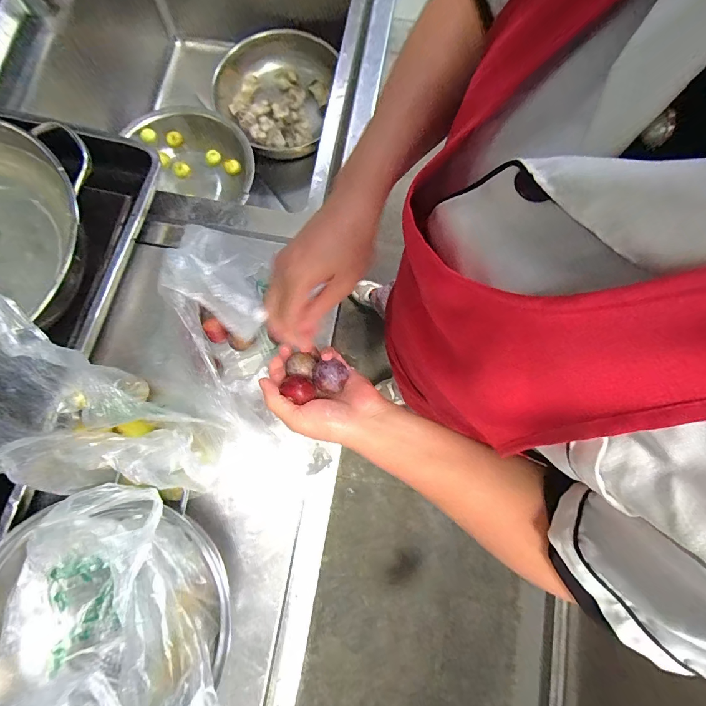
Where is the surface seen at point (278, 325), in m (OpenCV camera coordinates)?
(-0.065, -0.024, 0.314)

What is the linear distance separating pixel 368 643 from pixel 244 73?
1.677m

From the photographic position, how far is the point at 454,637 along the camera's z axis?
3.919 feet

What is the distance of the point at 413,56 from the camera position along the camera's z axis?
11.25 inches

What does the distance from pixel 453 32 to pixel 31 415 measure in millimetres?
534

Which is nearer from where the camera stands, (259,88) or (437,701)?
(259,88)

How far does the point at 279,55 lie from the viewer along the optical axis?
0.882 metres

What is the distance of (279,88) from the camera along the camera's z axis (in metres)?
0.888

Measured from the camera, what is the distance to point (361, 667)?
1136 mm

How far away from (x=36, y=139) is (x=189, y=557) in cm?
57.6

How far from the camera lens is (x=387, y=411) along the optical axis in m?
0.334

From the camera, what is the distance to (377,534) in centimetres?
124.2

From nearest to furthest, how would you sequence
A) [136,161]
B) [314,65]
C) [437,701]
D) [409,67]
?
[409,67] → [136,161] → [314,65] → [437,701]

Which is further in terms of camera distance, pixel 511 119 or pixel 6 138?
pixel 6 138

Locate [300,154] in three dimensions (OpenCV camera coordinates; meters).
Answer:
(-0.126, -0.479, 0.868)

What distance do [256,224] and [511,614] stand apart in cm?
146.1

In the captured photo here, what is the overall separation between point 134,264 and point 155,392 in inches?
7.61

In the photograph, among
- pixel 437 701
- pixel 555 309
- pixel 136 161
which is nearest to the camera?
pixel 555 309

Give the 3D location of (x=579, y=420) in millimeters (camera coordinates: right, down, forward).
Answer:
(101, 30, 160)

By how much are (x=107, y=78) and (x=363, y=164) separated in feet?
3.223

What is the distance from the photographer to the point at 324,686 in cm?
114.4

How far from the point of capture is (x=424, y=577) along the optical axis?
1.226 m
